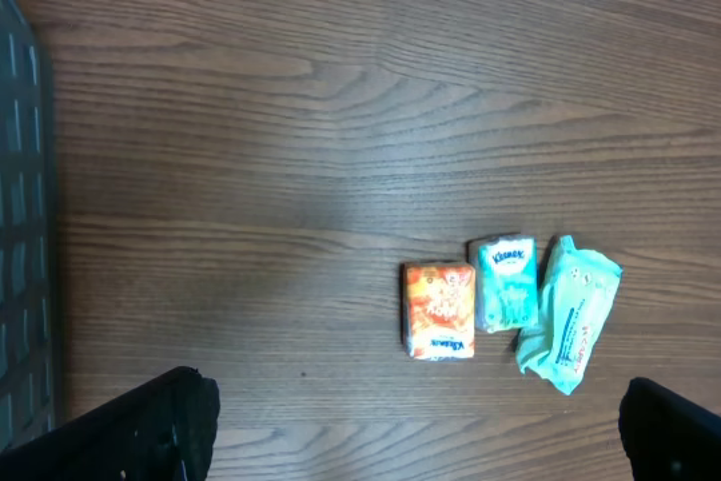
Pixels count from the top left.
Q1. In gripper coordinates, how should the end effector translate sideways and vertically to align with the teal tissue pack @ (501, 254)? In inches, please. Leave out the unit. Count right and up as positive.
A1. 2.6, -3.4

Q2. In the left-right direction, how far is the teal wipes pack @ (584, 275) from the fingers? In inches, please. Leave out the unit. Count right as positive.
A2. 5.6

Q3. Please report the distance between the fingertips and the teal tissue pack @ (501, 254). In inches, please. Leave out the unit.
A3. 10.0

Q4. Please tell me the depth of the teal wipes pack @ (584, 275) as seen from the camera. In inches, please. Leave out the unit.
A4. 14.5

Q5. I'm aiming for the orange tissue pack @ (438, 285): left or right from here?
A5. right

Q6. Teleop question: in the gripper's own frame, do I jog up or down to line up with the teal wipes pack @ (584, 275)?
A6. down

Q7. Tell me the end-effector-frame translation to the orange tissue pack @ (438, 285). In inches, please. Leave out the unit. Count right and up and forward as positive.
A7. 0.7, -4.0, 8.2

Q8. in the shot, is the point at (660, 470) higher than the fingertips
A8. no

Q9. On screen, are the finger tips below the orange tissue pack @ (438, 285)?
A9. yes

